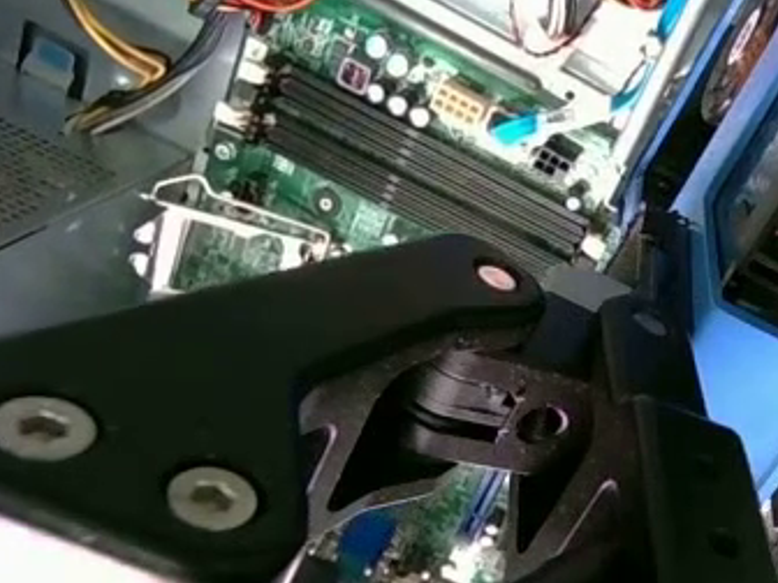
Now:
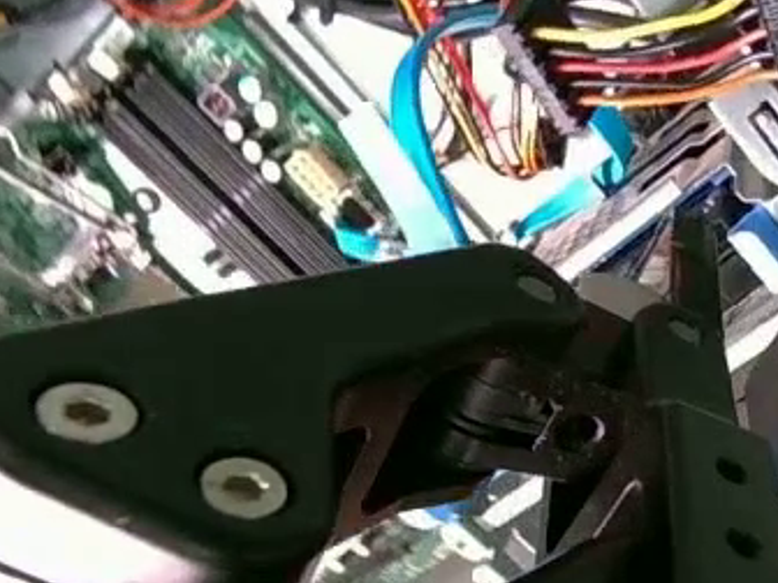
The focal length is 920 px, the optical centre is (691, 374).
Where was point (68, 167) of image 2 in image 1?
[255, 196]
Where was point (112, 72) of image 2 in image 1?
[260, 77]
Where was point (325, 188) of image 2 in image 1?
[471, 111]
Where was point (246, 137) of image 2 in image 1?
[388, 95]
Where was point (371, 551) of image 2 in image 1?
hidden
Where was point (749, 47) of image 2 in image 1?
out of view
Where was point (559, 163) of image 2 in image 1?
out of view
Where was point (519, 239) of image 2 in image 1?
[661, 41]
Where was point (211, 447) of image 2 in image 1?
on the gripper
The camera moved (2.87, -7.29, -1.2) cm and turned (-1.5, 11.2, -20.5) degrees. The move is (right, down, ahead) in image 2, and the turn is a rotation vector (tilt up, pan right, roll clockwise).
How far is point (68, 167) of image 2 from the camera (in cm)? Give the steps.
Same point in image 1: (255, 196)
Lens distortion: too large to triangulate
Depth by eye ≈ 34.0 cm
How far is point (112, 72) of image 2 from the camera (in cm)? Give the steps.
Same point in image 1: (260, 77)
Lens distortion: too large to triangulate
Depth by eye ≈ 30.6 cm
